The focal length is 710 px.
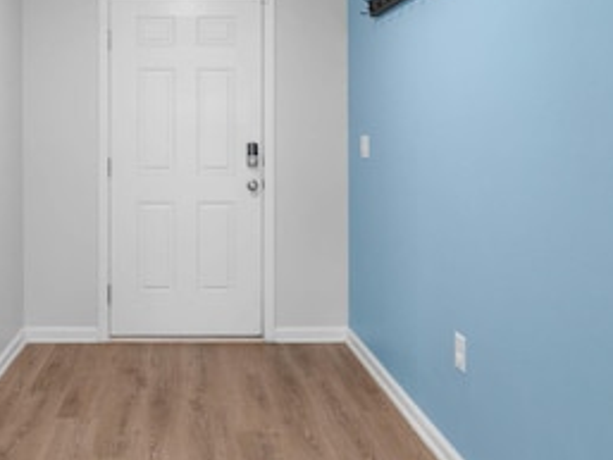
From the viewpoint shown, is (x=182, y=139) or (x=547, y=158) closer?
(x=547, y=158)

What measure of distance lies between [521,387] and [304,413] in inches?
48.2

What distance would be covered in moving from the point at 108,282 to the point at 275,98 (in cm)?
147

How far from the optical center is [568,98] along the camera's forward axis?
6.30ft

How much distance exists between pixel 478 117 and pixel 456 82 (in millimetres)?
222

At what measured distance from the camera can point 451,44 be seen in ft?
8.69

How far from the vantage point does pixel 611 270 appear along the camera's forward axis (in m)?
1.79

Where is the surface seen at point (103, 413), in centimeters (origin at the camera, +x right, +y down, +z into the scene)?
(-90, 79, 312)

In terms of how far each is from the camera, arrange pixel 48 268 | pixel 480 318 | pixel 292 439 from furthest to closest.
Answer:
pixel 48 268
pixel 292 439
pixel 480 318

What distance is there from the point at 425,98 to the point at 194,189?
1711 mm

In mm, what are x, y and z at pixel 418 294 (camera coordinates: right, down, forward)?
(440, 248, 3112)

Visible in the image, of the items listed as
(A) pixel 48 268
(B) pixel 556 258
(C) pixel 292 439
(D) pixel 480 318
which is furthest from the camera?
(A) pixel 48 268

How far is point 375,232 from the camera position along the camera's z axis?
12.3ft

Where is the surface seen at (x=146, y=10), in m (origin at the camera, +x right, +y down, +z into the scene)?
(-0.94, -1.29, 3.94)

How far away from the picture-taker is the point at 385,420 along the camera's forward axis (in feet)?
10.6

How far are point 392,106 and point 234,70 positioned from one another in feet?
3.79

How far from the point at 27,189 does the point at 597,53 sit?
10.5 feet

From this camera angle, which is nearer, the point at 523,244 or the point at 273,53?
the point at 523,244

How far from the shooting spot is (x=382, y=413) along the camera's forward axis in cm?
332

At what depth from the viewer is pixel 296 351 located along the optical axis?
4166mm

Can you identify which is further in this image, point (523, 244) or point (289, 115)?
point (289, 115)

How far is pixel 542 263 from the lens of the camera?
211cm

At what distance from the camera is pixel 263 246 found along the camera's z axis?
4264mm
